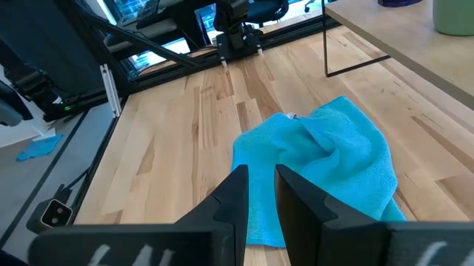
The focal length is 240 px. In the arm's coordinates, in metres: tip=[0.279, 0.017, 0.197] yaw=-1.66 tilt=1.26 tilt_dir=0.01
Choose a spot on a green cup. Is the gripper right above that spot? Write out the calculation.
Green cup: pixel (460, 25)
Where the gripper would land: below the picture
Offset right in the picture ≈ 0.203 m
Offset up in the picture ≈ 0.181 m
Picture right, in the arm's axes = (cos(yaw), sin(yaw)) = (cos(-1.66), sin(-1.66)) = (-0.089, -0.996)
Picture up, in the arm's axes = (-sin(yaw), cos(yaw)) = (0.996, -0.089)
Move = offset right × picture right + offset up × picture up = 0.203 × (-0.089, -0.996) + 0.181 × (0.996, -0.089) = (0.162, -0.218) m
Goal = tip + move = (0.279, 0.017) + (0.162, -0.218) = (0.441, -0.201) m
Length of the move = √(0.162² + (-0.218)²) = 0.272 m
Lined up (within 0.02 m)? 0.272 ≥ 0.02, so no
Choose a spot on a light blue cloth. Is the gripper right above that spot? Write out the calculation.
Light blue cloth: pixel (329, 145)
Where the gripper would land: below the picture
Offset right in the picture ≈ 0.065 m
Offset up in the picture ≈ 0.164 m
Picture right, in the arm's axes = (cos(yaw), sin(yaw)) = (cos(-1.66), sin(-1.66)) = (-0.089, -0.996)
Picture up, in the arm's axes = (-sin(yaw), cos(yaw)) = (0.996, -0.089)
Move = offset right × picture right + offset up × picture up = 0.065 × (-0.089, -0.996) + 0.164 × (0.996, -0.089) = (0.158, -0.079) m
Goal = tip + move = (0.279, 0.017) + (0.158, -0.079) = (0.437, -0.062) m
Length of the move = √(0.158² + (-0.079)²) = 0.177 m
Lined up (within 0.02 m)? 0.177 ≥ 0.02, so no
